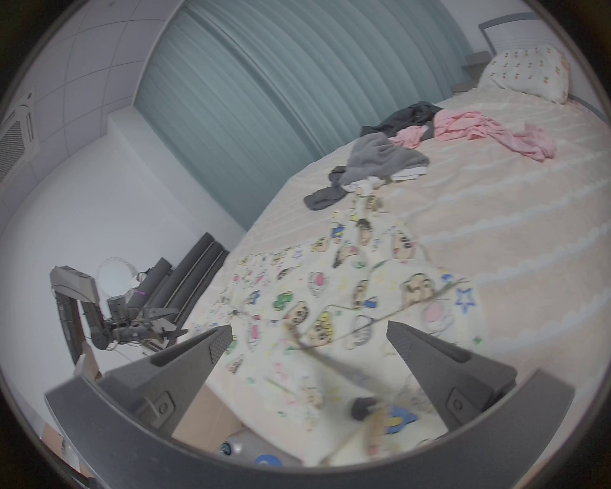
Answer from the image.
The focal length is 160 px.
depth order pixel 415,286 vs pixel 317,269 - farther: Pixel 317,269
depth of pixel 399,281: 17.6 centimeters
extra depth of pixel 239,279 over pixel 323,381: 36.2 centimeters
distance from camera to pixel 257,211: 218.9 centimeters
range pixel 323,381 to pixel 415,286: 14.4 centimeters
pixel 229,231 depth estimate: 233.0 centimeters
spatial distance pixel 239,279 to pixel 317,269: 31.0 centimeters
